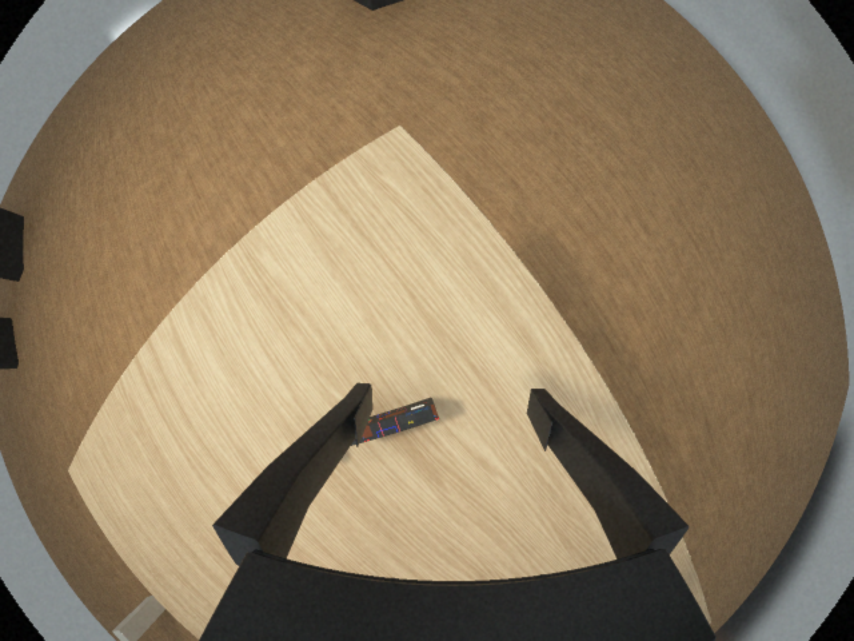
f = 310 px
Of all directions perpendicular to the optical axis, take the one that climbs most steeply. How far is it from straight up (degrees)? ~86°
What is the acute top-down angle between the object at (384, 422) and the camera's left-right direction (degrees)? ~19°
